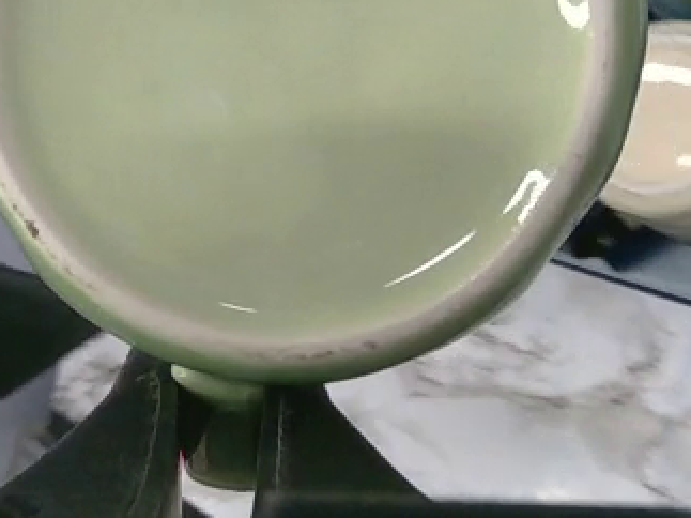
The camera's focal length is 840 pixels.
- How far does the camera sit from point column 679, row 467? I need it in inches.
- 16.7 inches
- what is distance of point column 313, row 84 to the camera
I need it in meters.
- 0.090 meters
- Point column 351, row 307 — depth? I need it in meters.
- 0.095 meters
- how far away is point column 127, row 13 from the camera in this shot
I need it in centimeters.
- 8.8 centimeters
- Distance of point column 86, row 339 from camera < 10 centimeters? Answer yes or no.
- No
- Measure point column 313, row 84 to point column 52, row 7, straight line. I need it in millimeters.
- 30 millimeters
